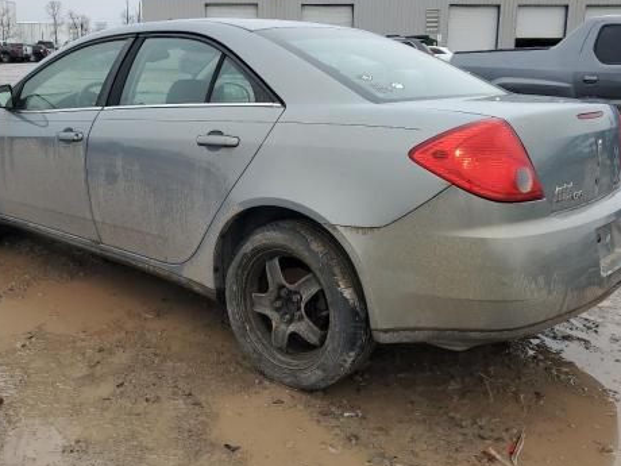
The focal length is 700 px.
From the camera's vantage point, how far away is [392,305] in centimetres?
259

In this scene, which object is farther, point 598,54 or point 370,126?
point 598,54

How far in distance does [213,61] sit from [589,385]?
223 centimetres

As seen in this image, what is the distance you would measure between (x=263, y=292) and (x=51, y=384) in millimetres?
1014

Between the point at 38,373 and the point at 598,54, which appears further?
the point at 598,54

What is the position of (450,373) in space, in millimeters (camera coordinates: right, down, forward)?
(624, 628, 3207)

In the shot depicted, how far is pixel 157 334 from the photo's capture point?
3553 millimetres

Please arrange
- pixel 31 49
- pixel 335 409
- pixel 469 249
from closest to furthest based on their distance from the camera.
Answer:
pixel 469 249, pixel 335 409, pixel 31 49

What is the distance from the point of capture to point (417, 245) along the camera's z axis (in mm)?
2478

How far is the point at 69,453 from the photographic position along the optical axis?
100.0 inches

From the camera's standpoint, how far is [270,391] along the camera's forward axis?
3008mm

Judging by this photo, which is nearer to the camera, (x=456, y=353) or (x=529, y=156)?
(x=529, y=156)

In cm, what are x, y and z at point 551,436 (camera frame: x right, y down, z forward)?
(92, 78, 277)

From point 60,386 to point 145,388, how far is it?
37cm

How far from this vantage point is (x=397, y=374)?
3.18 metres

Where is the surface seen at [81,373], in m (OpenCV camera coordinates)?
(-1.04, 0.64, 3.13)

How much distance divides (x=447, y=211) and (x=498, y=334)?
485 millimetres

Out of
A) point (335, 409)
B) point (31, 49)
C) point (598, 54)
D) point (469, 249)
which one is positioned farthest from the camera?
point (31, 49)

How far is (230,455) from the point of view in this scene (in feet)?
8.44

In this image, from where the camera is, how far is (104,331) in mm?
3560

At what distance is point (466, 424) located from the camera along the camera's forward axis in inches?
111

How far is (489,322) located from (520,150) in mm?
607

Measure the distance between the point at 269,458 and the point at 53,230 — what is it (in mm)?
2150
